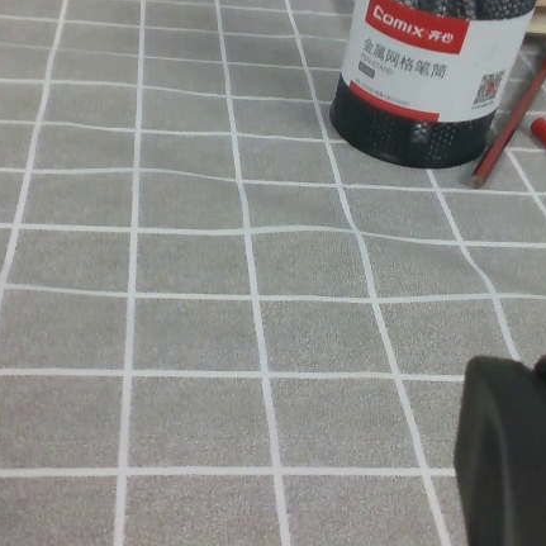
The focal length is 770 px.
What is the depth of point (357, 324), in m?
0.286
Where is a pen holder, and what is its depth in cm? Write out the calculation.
Location: (438, 25)
Opposite edges: (352, 23), (514, 60)
Span in the image = sqrt((514 - 352)^2 + (60 - 23)^2) = 166 px
True span ≈ 7.4 cm
Depth = focal length * true span / span in the image = 770 * 7.4 / 166 = 34.3 cm
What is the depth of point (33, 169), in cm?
35.7
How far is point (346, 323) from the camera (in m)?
0.287
